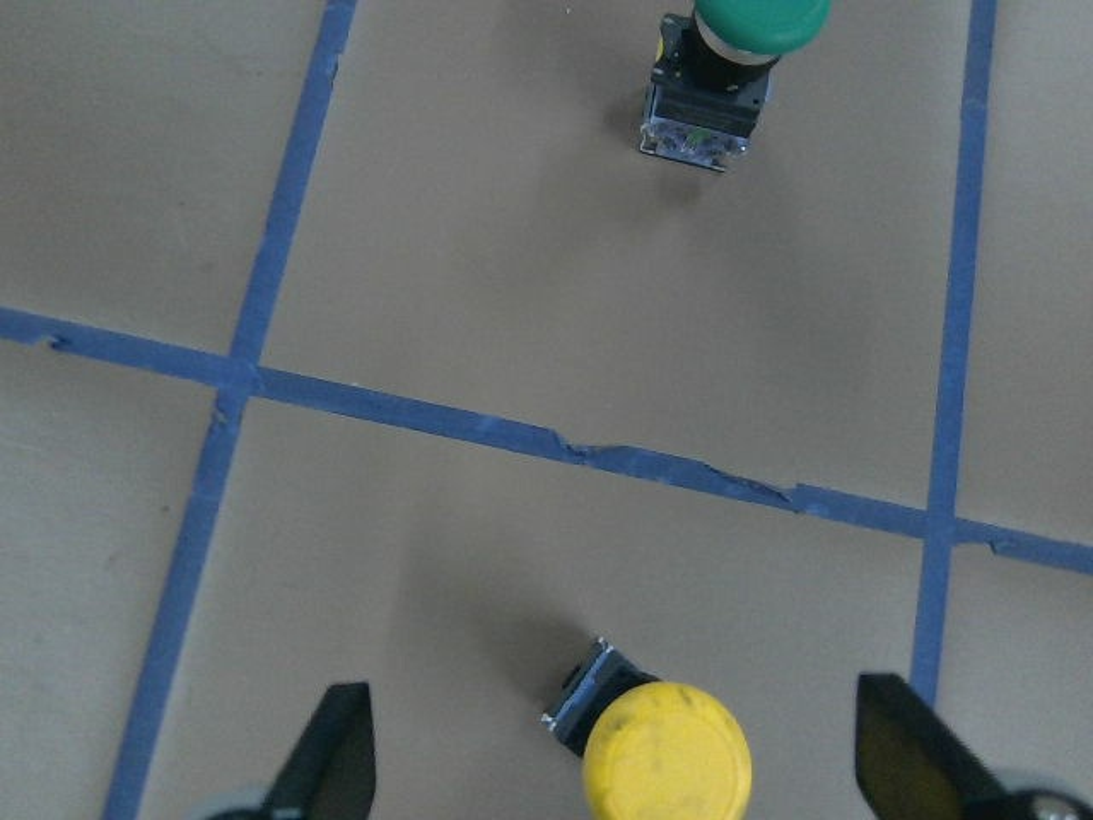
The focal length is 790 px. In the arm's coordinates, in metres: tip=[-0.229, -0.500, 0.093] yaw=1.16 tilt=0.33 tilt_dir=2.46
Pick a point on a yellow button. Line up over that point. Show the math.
Yellow button: at (666, 774)
Where the gripper would land: (565, 661)
Error right in the image ~ 0.017 m
Error up in the image ~ -0.020 m
Image right, in the arm's axes = (cos(yaw), sin(yaw)) = (cos(1.16), sin(1.16)) = (0.399, 0.917)
Image up, in the arm's axes = (-sin(yaw), cos(yaw)) = (-0.917, 0.399)
Move = error right * image right + error up * image up = 0.017 * (0.399, 0.917) + (-0.020) * (-0.917, 0.399) = (0.025, 0.008) m
Target = tip + move = (-0.229, -0.500) + (0.025, 0.008) = (-0.204, -0.492) m
Length of the move = sqrt(0.025**2 + 0.008**2) = 0.026 m
Lined up already (within 0.02 m)? 0.026 >= 0.02, so no
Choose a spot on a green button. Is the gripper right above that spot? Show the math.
Green button: at (735, 52)
Where the gripper would land: (565, 661)
Error right in the image ~ 0.043 m
Error up in the image ~ 0.166 m
Image right, in the arm's axes = (cos(yaw), sin(yaw)) = (cos(1.16), sin(1.16)) = (0.399, 0.917)
Image up, in the arm's axes = (-sin(yaw), cos(yaw)) = (-0.917, 0.399)
Move = error right * image right + error up * image up = 0.043 * (0.399, 0.917) + 0.166 * (-0.917, 0.399) = (-0.135, 0.106) m
Target = tip + move = (-0.229, -0.500) + (-0.135, 0.106) = (-0.364, -0.394) m
Length of the move = sqrt((-0.135)**2 + 0.106**2) = 0.172 m
Lined up (within 0.02 m)? 0.172 >= 0.02, so no
